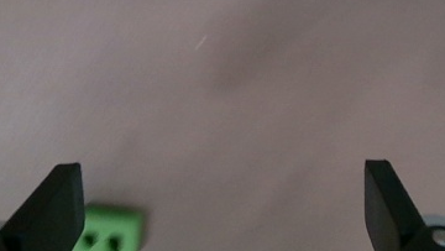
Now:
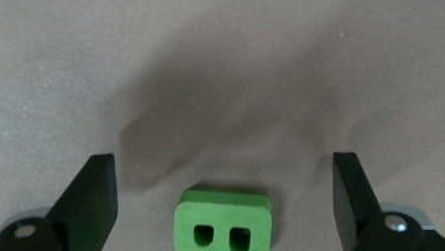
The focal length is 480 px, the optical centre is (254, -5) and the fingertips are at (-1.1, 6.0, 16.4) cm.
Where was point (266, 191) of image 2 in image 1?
[136, 209]
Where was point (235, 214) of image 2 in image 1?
[112, 225]
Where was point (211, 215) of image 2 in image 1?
[94, 226]
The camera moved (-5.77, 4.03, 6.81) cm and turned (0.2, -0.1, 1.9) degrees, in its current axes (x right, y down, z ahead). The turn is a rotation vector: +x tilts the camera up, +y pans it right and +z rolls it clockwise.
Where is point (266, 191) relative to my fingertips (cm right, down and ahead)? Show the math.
Same point in image 1: (136, 209)
Lens distortion: small
Without the rotation = (136, 209) rotated by (-0.2, 0.1, -1.9) degrees = (144, 215)
Shift in x = 144 - 266 = -122 px
Pixels from centre = 144 - 254 = -110 px
Depth = (focal length · move right - pixels from centre · move ahead) / shift = (480 · (-5.77) - (-110) · 6.81) / (-122) = (-2769.6 - (-749.1)) / (-122) = -2020.5 / (-122) = 16.6 cm
Right of the camera = (x - centre x) · depth / focal length = (266 - 254) · 16.6 / 480 = 0.4 cm
Down from the camera = (y - centre y) · depth / focal length = (191 - (-5)) · 16.6 / 480 = 6.8 cm
From the fingertips = (right, down, depth) - fingertips = (0.4, 6.8, 16.6) - (-1.1, 6.0, 16.4) = (1.5, 0.8, 0.2) cm
Would the fingertips close on that exact spot? yes
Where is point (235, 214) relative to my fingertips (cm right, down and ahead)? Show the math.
Same point in image 1: (112, 225)
Lens distortion: small
Without the rotation = (112, 225) rotated by (-0.2, 0.1, -1.9) degrees = (120, 232)
Shift in x = 120 - 235 = -115 px
Pixels from centre = 120 - 254 = -134 px
Depth = (focal length · move right - pixels from centre · move ahead) / shift = (480 · (-5.77) - (-134) · 6.81) / (-115) = (-2769.6 - (-912.54)) / (-115) = -1857.06 / (-115) = 16.1 cm
Right of the camera = (x - centre x) · depth / focal length = (235 - 254) · 16.1 / 480 = -0.6 cm
Down from the camera = (y - centre y) · depth / focal length = (214 - (-5)) · 16.1 / 480 = 7.3 cm
From the fingertips = (right, down, depth) - fingertips = (-0.6, 7.3, 16.1) - (-1.1, 6.0, 16.4) = (0.5, 1.3, -0.3) cm
Would the fingertips close on that exact spot? maybe
